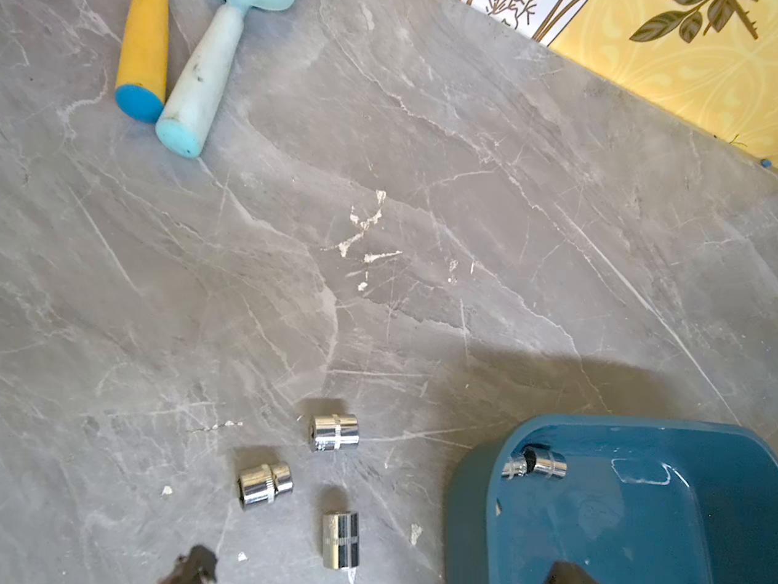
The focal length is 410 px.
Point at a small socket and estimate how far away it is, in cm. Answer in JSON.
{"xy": [264, 482], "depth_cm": 20.7}
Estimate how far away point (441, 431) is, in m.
0.267
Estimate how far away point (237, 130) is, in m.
0.267
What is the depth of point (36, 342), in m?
0.203
